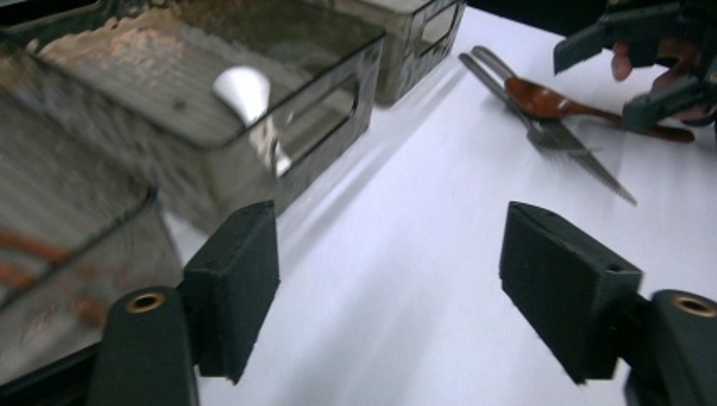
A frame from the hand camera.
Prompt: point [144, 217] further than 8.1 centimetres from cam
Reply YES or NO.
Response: YES.

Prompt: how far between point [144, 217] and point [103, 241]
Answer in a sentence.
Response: The distance of point [144, 217] from point [103, 241] is about 1.5 centimetres.

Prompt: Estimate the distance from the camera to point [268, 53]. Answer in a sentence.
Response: The distance between the camera and point [268, 53] comes out to 30.3 centimetres.

